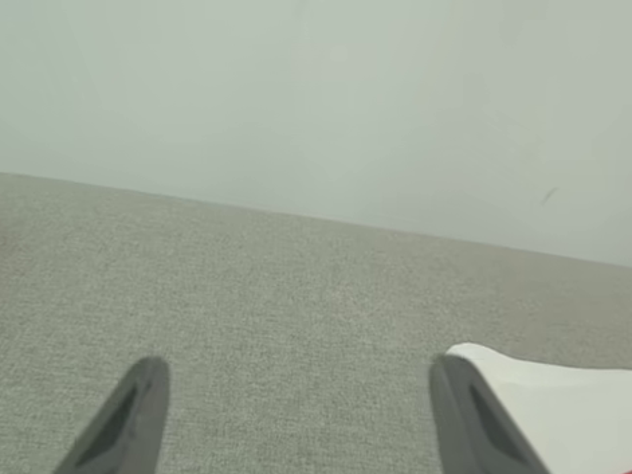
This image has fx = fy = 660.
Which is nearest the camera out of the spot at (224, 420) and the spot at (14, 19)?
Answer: the spot at (224, 420)
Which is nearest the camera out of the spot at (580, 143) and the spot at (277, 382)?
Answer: the spot at (277, 382)
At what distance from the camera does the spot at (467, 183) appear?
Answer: about 25.6 inches
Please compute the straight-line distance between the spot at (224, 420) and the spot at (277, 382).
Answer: about 1.3 inches
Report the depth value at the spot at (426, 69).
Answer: about 24.1 inches
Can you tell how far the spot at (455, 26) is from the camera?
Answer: about 23.7 inches
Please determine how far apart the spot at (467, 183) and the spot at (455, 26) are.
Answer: about 5.5 inches
